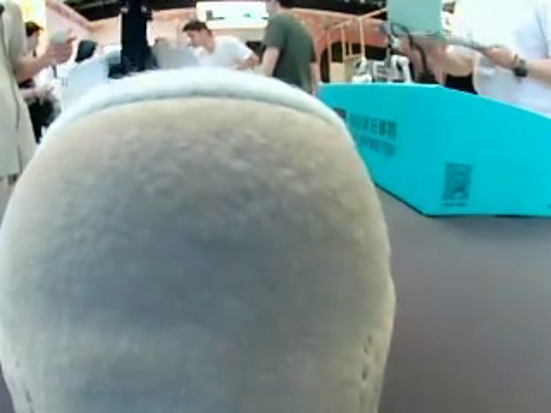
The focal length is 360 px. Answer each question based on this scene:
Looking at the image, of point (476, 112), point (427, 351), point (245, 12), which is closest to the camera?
point (427, 351)

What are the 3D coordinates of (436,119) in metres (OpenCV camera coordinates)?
(0.171, -0.099, 0.353)

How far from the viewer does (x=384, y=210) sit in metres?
0.39

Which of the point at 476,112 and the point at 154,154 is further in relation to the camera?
the point at 476,112

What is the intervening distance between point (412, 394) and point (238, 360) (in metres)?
0.13

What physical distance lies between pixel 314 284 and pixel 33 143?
4.148 ft

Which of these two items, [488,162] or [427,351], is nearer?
[427,351]

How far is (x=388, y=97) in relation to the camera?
43.4cm

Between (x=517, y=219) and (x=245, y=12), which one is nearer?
(x=517, y=219)

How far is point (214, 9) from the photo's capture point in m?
5.85

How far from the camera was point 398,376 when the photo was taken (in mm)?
153

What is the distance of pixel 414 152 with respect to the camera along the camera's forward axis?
0.40 m

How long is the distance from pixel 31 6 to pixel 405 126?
16.366 feet

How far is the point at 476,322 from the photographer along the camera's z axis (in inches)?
7.65

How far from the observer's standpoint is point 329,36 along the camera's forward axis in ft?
21.70

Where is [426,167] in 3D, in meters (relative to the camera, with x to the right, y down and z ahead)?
(0.167, -0.050, 0.380)

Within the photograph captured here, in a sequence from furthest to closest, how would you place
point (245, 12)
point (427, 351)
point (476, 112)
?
1. point (245, 12)
2. point (476, 112)
3. point (427, 351)

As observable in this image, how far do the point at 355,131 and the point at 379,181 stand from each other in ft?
0.33

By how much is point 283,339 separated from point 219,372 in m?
0.01

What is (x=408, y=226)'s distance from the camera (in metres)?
0.35

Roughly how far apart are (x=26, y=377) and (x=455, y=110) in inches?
15.99

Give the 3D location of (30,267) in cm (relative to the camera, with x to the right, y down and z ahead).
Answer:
(-3.7, 0.8, 4.5)

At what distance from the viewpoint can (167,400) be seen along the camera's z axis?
4.3cm
